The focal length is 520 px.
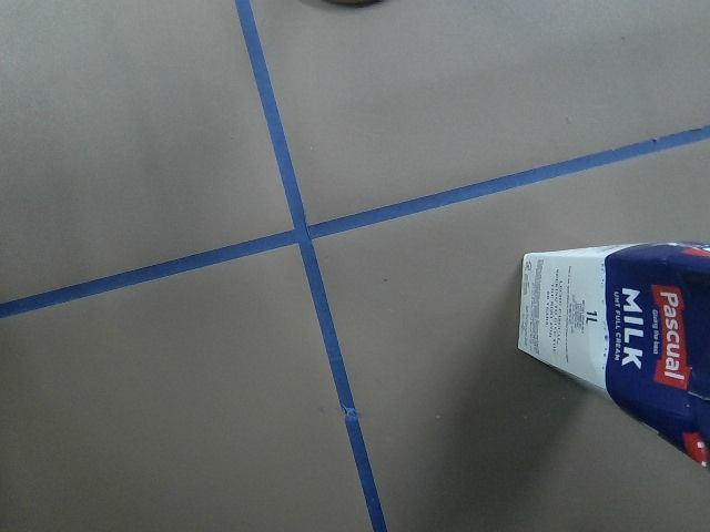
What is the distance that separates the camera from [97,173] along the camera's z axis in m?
0.358

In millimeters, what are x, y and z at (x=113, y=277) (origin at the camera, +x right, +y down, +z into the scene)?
(-170, 6, 362)

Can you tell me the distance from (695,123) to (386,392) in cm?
29.9

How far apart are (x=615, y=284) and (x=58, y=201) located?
355mm

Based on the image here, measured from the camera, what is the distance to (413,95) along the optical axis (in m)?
0.365

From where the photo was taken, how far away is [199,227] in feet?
1.191

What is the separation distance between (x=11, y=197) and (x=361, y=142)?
0.246 m

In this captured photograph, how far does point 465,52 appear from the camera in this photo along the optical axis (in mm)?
366

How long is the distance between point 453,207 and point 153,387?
0.249m

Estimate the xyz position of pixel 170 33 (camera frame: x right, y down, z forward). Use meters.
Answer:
(-0.128, -0.163, 0.356)

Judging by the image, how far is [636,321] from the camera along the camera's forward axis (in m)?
0.248

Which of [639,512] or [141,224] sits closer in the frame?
[141,224]

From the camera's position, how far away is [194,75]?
35.8cm

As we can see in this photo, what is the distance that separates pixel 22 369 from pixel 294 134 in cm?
25.3

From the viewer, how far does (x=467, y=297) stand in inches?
14.74

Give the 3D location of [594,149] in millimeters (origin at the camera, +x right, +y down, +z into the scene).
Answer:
(173, -87, 373)

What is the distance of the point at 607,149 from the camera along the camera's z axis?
0.374 metres

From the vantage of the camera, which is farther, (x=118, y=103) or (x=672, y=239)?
(x=672, y=239)

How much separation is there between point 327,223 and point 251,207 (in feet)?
0.180

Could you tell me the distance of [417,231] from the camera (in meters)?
0.370
